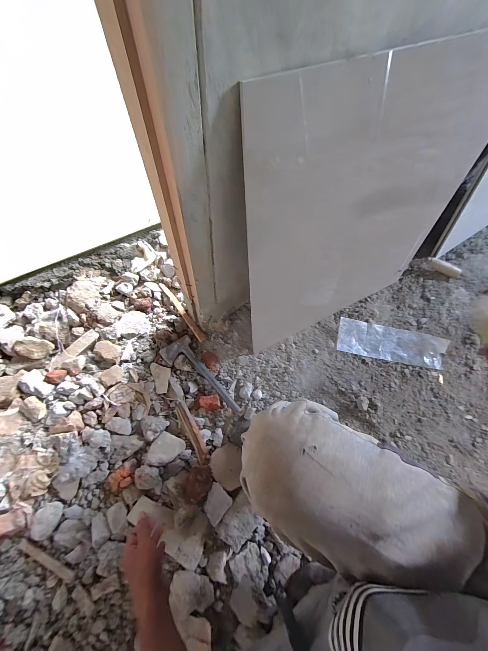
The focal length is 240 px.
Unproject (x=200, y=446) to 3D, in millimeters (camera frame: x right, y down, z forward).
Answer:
(-114, 316, 626)

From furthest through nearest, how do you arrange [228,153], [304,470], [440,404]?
1. [440,404]
2. [228,153]
3. [304,470]

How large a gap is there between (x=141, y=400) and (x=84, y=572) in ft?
1.20

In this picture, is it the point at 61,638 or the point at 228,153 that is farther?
the point at 61,638

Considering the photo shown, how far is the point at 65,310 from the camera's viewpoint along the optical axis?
0.76m

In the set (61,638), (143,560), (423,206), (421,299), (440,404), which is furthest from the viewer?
(421,299)

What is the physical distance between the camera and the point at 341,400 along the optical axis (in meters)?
0.71

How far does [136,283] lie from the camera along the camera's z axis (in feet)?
2.68

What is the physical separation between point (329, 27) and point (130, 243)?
788 mm

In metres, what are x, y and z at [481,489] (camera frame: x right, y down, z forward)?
(0.638, 0.439, 0.645)

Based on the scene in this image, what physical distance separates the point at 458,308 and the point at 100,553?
1.25m

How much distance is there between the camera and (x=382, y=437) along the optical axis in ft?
2.25

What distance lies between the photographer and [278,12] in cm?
22.8

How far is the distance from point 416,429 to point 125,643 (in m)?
0.87

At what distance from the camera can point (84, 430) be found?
2.050 feet

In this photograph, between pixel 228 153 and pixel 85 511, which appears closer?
pixel 228 153

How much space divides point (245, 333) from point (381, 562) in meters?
0.57

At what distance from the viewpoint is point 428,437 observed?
68.4 cm

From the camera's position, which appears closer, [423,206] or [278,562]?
[278,562]

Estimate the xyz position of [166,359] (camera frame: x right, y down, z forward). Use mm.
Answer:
(-232, 101, 715)

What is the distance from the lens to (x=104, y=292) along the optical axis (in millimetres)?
804

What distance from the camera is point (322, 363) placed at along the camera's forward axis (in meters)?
0.75

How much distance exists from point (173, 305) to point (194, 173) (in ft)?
1.75
